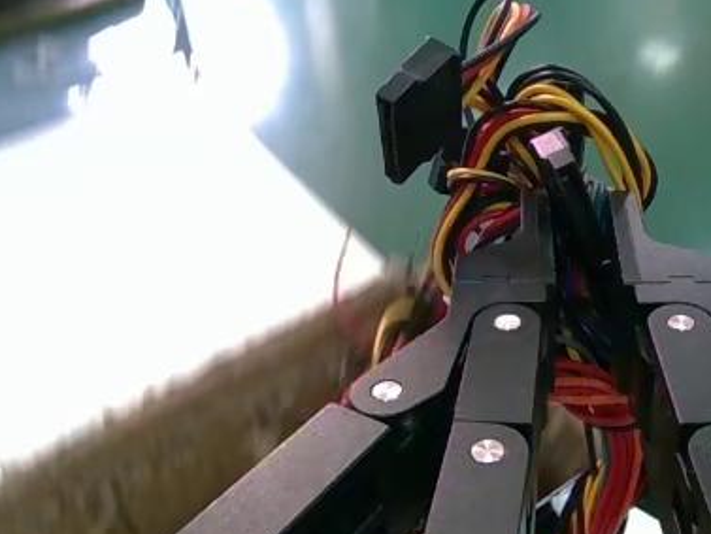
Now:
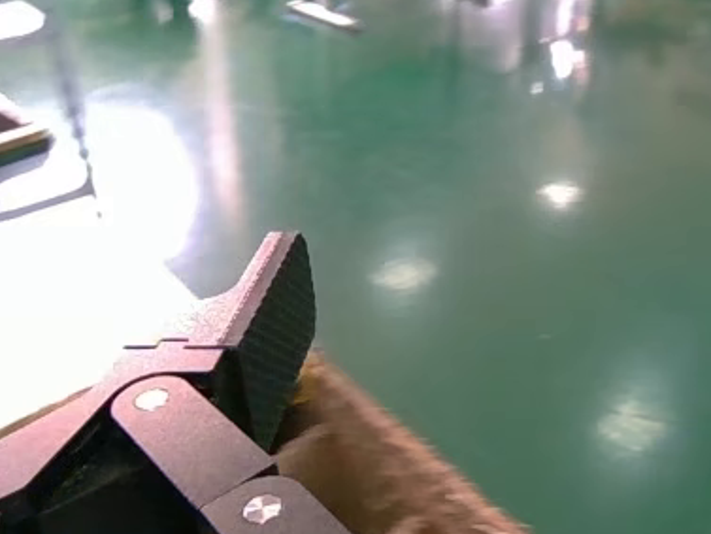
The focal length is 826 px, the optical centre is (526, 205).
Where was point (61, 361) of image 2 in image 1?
[155, 258]
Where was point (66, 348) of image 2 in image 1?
[161, 242]
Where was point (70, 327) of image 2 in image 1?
[164, 217]
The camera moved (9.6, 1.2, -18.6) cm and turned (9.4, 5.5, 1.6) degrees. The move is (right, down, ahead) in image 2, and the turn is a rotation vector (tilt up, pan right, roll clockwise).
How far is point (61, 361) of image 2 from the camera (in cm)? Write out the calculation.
In image 1: (155, 258)
Lens distortion: small
With the camera's turn undone = (155, 258) rotated by (-9.4, -5.5, -1.6) degrees = (47, 416)
Shift in y = 416 − 361 = 55 px
Pixels from centre = 416 − 205 = 211 px
Depth = (focal length × move down − pixels from centre × move ahead) ÷ shift = (826 × 1.2 − 211 × (-18.6)) ÷ 55 = (991.2 − (-3924.6)) ÷ 55 = 4915.8 ÷ 55 = 89.4 cm
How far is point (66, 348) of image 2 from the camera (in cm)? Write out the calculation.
In image 1: (161, 242)
Lens distortion: small
With the camera's turn undone = (161, 242) rotated by (-9.4, -5.5, -1.6) degrees = (55, 398)
Shift in y = 398 − 348 = 50 px
Pixels from centre = 398 − 205 = 193 px
Depth = (focal length × move down − pixels from centre × move ahead) ÷ shift = (826 × 1.2 − 193 × (-18.6)) ÷ 50 = (991.2 − (-3589.8)) ÷ 50 = 4581 ÷ 50 = 91.6 cm
